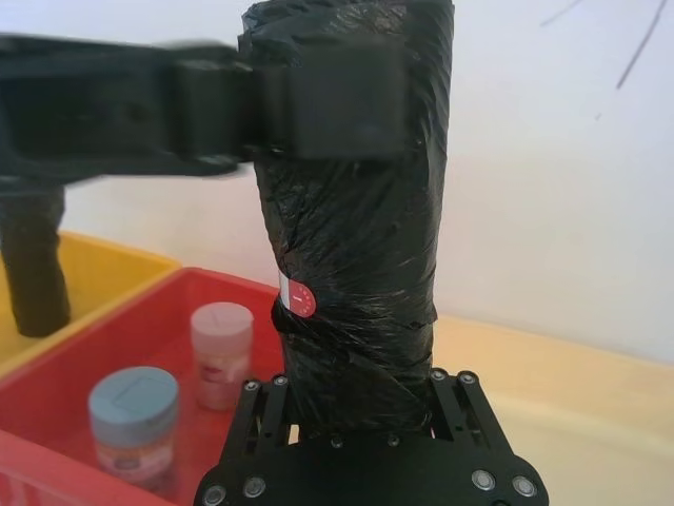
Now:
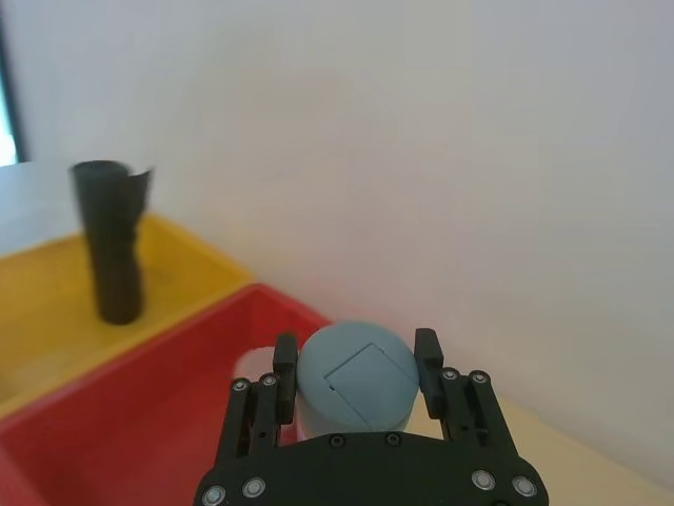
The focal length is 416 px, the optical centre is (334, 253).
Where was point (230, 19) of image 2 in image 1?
[118, 40]
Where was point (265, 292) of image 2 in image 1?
[194, 273]
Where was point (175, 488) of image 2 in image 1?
hidden
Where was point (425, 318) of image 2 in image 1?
hidden
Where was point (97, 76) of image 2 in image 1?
out of view
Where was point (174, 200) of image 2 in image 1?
[72, 223]
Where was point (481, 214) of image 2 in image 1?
hidden
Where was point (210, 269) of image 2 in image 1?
[131, 269]
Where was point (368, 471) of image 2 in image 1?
on the gripper
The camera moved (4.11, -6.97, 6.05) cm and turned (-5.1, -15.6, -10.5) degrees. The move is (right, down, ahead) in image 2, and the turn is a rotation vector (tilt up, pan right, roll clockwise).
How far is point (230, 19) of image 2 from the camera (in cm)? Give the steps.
Same point in image 1: (118, 40)
Lens distortion: small
With the camera's turn undone = (118, 40) rotated by (5.1, 15.6, 10.5) degrees = (282, -13)
Shift in x = 282 - 230 = 52 px
Pixels from centre = 282 - 334 = -52 px
Depth = (focal length × move right - pixels from centre × move ahead) / shift = (416 × 4.11 - (-52) × 6.05) / 52 = (1709.76 - (-314.6)) / 52 = 2024.36 / 52 = 38.9 cm
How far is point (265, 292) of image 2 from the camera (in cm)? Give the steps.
Same point in image 1: (194, 273)
Lens distortion: small
With the camera's turn undone = (194, 273) rotated by (5.1, 15.6, 10.5) degrees = (314, 221)
Shift in y = 221 - 292 = -71 px
Pixels from centre = 221 - 253 = -32 px
Depth = (focal length × move down - pixels from centre × move ahead) / shift = (416 × (-6.97) - (-32) × 6.05) / (-71) = (-2899.52 - (-193.6)) / (-71) = -2705.92 / (-71) = 38.1 cm
